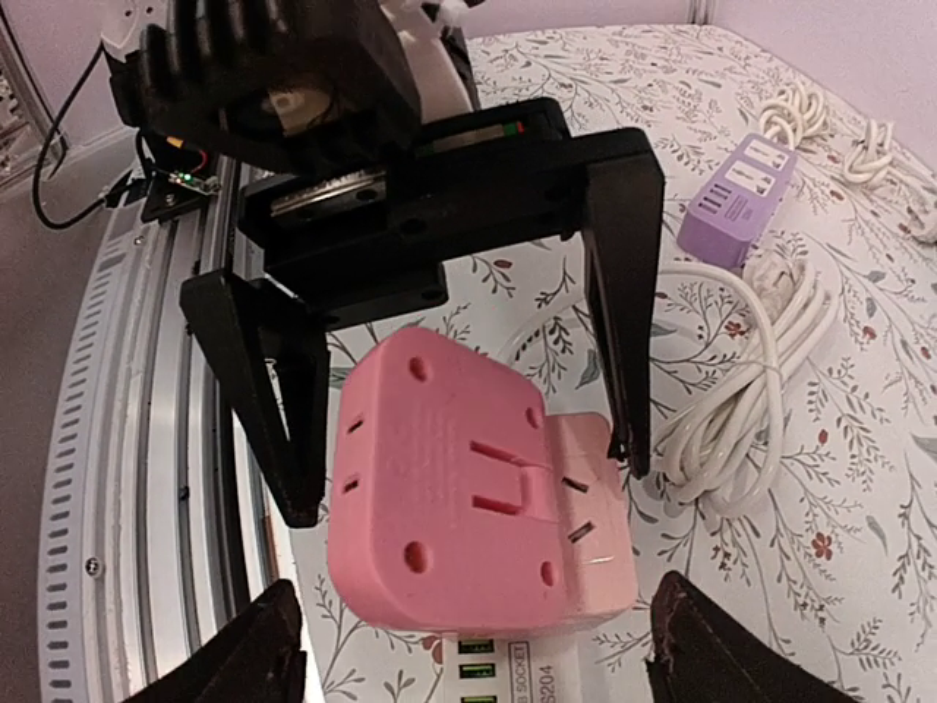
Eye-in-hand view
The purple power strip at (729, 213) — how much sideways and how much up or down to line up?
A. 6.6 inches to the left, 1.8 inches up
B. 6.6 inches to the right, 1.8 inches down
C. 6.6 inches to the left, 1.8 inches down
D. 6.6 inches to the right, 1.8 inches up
D.
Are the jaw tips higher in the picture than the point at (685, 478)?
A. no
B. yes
A.
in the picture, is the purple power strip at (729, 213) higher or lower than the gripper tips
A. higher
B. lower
A.
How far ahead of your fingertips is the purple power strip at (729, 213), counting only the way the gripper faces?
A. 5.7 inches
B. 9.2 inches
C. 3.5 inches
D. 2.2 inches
B.
